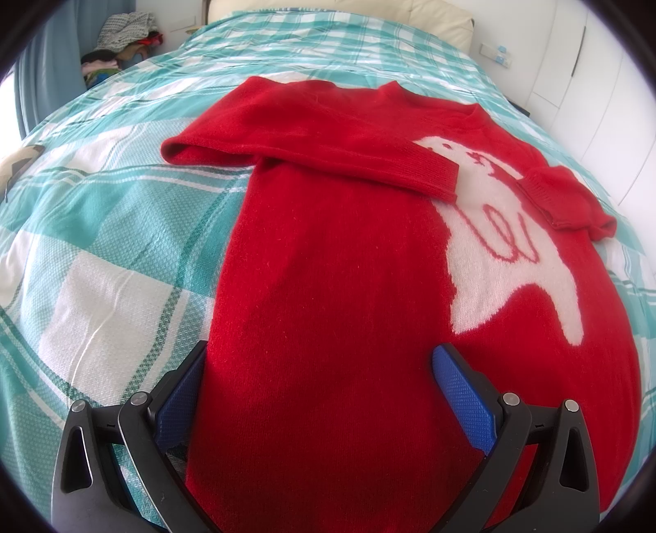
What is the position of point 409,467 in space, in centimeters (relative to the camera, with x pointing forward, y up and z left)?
(7.0, -7.3, -3.2)

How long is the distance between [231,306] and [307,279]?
3.4 centimetres

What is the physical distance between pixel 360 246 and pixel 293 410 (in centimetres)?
8.0

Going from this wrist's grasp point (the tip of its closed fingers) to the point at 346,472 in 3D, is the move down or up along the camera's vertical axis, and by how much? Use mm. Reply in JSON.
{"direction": "down", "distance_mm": 36}

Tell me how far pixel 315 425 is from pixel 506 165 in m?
0.299

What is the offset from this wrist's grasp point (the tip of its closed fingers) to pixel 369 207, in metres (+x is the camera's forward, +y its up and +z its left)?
(0.007, 0.071, -0.025)

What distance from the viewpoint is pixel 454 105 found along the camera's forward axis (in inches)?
10.61

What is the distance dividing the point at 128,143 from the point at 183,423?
0.265m

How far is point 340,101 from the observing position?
0.218 metres

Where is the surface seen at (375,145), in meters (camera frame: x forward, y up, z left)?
(0.175, 0.098, -0.039)

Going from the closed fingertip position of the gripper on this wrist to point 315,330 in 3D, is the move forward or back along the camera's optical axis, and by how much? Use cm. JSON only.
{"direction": "back", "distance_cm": 3.3}

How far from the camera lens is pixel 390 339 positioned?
98 millimetres

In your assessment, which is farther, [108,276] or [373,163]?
[373,163]

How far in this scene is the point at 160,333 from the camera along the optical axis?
3.54 inches

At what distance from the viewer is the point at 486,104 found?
1.336 feet

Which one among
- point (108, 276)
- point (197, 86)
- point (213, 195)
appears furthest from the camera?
point (197, 86)

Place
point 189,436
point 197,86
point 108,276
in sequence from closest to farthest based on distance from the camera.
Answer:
point 189,436 < point 108,276 < point 197,86

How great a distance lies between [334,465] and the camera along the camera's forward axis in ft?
0.231

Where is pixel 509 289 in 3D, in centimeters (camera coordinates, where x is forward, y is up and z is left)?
(11.3, -0.9, -10.3)

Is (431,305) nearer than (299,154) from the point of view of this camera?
Yes

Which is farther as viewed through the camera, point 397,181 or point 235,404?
point 397,181

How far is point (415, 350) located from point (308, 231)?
7.5 cm

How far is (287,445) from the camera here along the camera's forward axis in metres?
0.074

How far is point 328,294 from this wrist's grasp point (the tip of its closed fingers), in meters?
0.035

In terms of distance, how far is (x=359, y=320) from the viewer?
10.1cm

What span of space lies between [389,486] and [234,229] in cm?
13.7

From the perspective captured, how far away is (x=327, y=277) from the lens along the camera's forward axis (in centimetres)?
11.1
